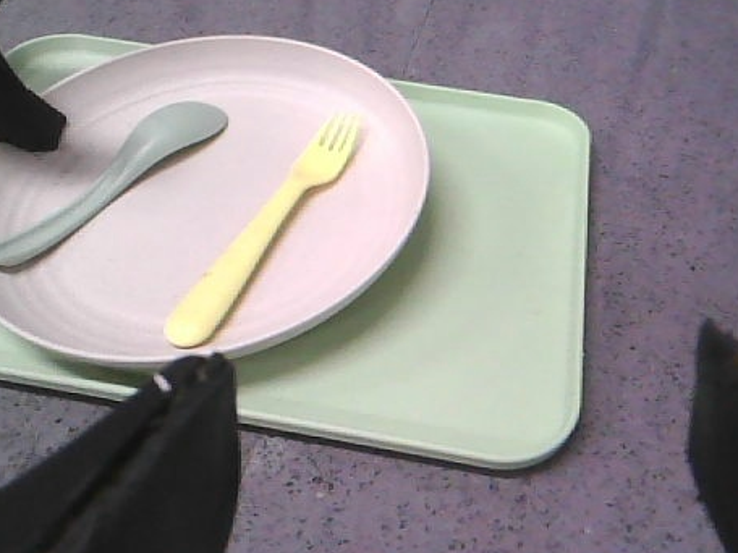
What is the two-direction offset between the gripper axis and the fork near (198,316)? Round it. left 5 inches, then down 4 inches
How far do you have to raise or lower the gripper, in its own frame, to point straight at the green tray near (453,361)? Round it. down 5 inches
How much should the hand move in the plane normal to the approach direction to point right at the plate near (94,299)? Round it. left 7 inches, then down 4 inches
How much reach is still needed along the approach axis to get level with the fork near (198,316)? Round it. 9 inches
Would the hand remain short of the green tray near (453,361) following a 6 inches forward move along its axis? yes
